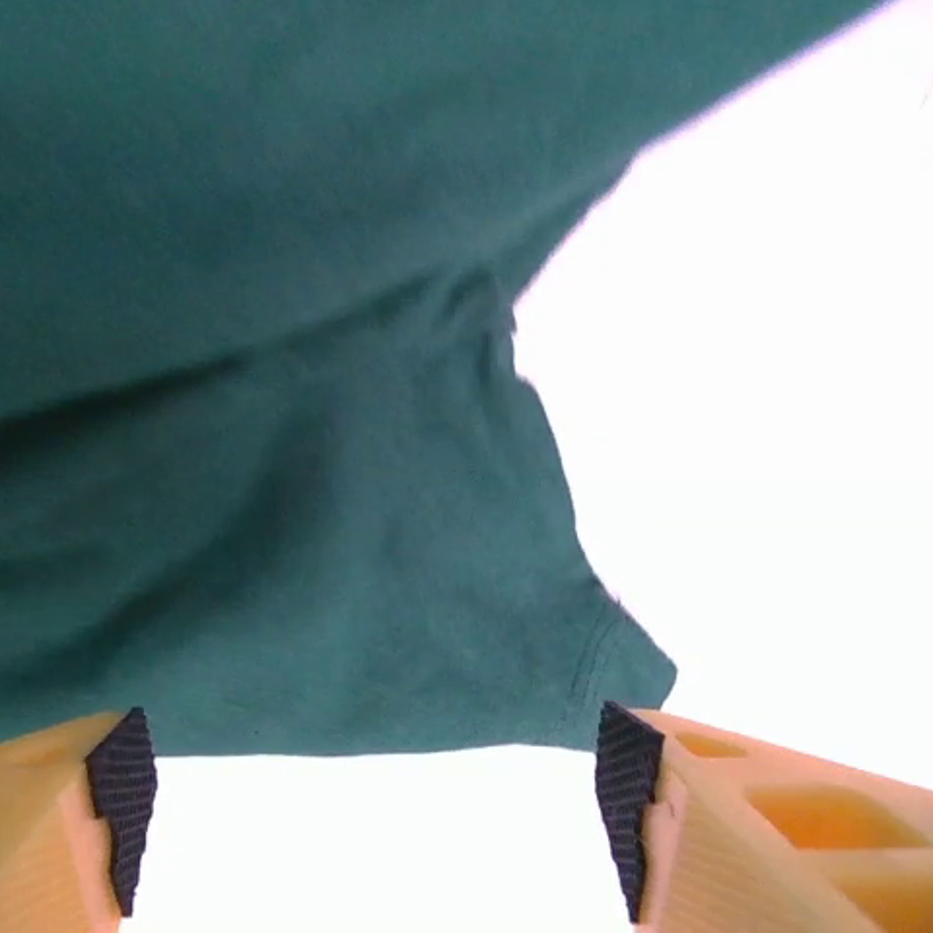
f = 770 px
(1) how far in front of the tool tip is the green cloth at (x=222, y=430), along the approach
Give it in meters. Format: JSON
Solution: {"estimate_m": 0.058}
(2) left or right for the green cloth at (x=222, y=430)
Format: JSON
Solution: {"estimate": "left"}
